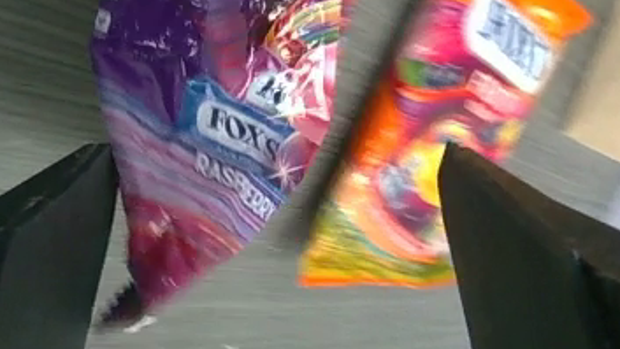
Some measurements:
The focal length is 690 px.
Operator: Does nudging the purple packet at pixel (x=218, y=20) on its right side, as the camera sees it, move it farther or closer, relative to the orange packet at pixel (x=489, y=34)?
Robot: Farther.
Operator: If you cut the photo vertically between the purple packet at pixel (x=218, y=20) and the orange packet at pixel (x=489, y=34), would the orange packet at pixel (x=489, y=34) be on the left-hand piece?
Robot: No.
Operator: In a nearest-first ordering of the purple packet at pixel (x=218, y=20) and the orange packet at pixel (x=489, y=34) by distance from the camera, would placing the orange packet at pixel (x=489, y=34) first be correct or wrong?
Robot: Wrong.
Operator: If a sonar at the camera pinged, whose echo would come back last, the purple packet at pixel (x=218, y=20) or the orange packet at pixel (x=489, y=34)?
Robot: The orange packet.
